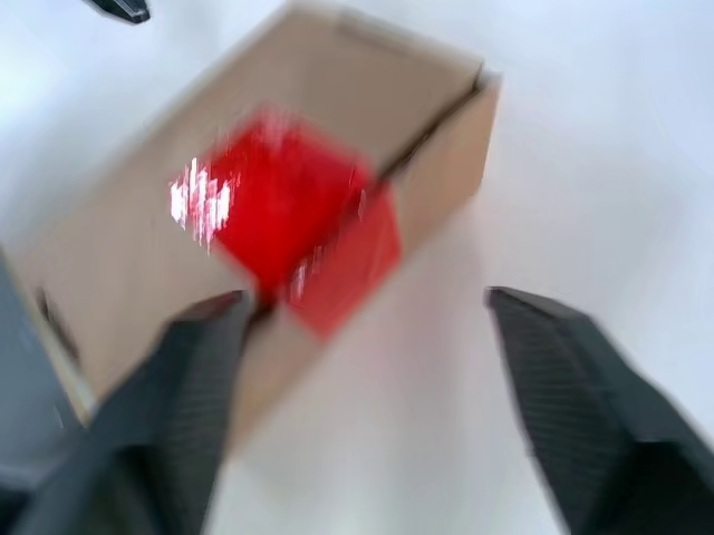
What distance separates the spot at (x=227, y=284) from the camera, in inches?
Maybe 4.5 in.
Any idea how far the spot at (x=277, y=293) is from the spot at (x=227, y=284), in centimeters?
Best guess: 1.5 cm.
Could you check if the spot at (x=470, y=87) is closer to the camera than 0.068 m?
No.
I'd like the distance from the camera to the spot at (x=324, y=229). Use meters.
Around 0.113 m.
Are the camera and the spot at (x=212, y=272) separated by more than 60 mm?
Yes.
